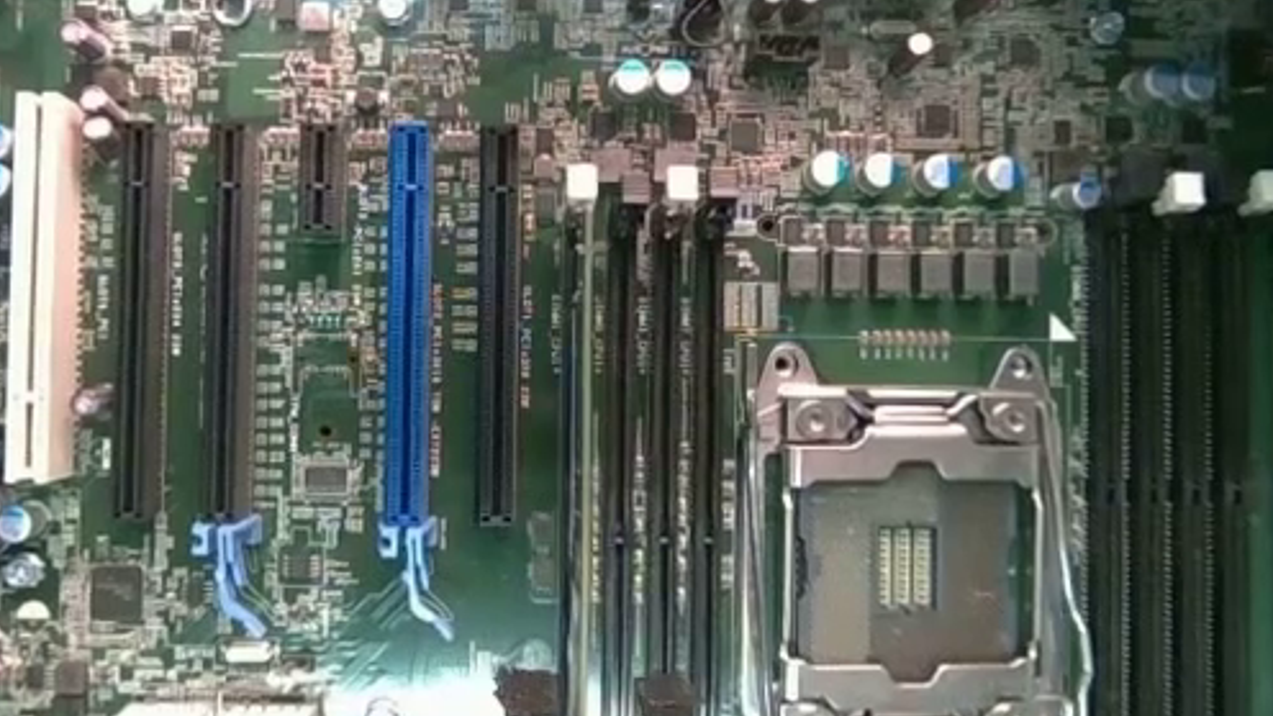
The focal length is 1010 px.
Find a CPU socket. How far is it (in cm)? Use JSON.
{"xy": [902, 573], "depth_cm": 23.7}
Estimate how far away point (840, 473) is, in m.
0.23
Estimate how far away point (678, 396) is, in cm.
23.7
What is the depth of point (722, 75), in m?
0.24
